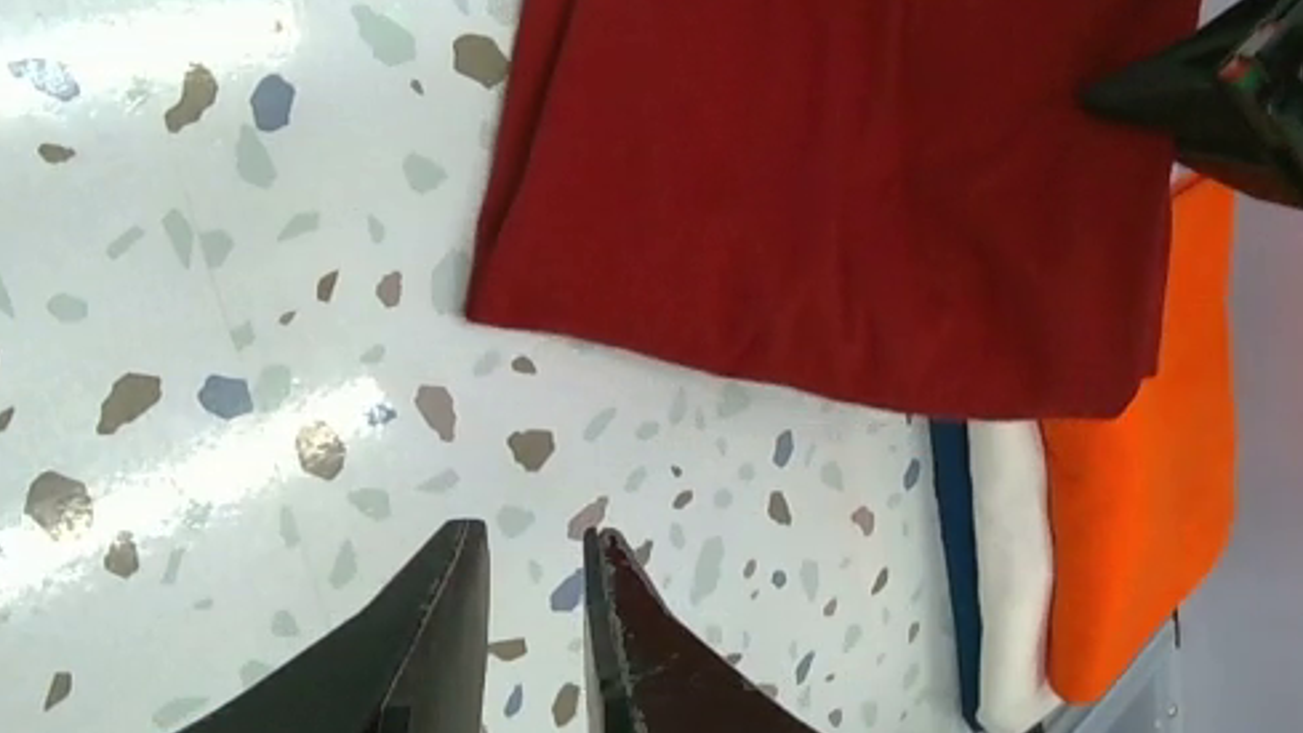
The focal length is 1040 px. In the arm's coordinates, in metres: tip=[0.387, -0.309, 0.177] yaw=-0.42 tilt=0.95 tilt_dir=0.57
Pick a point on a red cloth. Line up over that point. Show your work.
Red cloth: pixel (800, 158)
Where the gripper would land: (172, 413)
Gap right in the image: about 0.231 m
Gap up in the image: about 0.083 m
Image right, in the arm's axes = (cos(yaw), sin(yaw)) = (cos(-0.42), sin(-0.42)) = (0.913, -0.408)
Image up, in the arm's axes = (-sin(yaw), cos(yaw)) = (0.408, 0.913)
Move = gap right * image right + gap up * image up = 0.231 * (0.913, -0.408) + 0.083 * (0.408, 0.913) = (0.245, -0.018) m
Goal = tip + move = (0.387, -0.309) + (0.245, -0.018) = (0.632, -0.327) m
Length of the move = sqrt(0.245^2 + (-0.018)^2) = 0.246 m
Lined up to begin with (within 0.02 m)? 0.246 >= 0.02, so no
